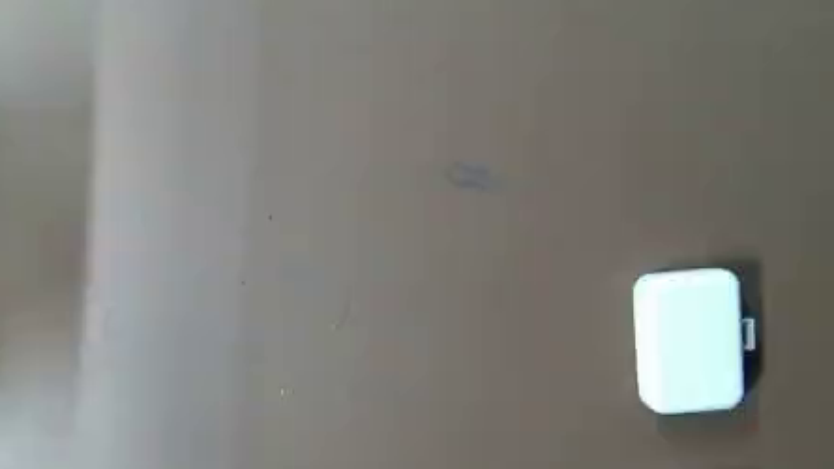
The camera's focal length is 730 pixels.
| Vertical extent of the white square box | 3.9 cm |
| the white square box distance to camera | 54.1 cm |
